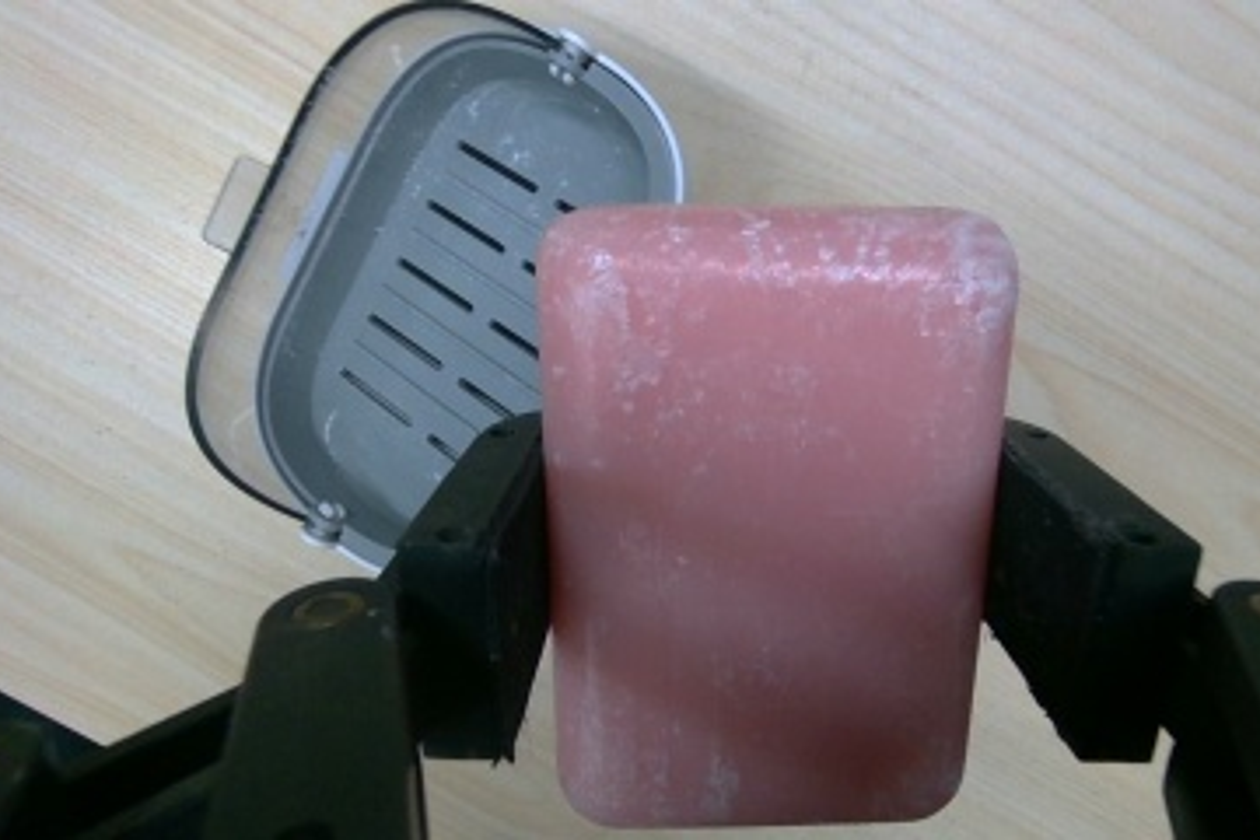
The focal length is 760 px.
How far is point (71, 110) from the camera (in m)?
0.21
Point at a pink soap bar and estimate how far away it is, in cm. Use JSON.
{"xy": [775, 341], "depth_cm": 7.8}
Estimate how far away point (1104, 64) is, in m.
0.20
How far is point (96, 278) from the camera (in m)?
0.22
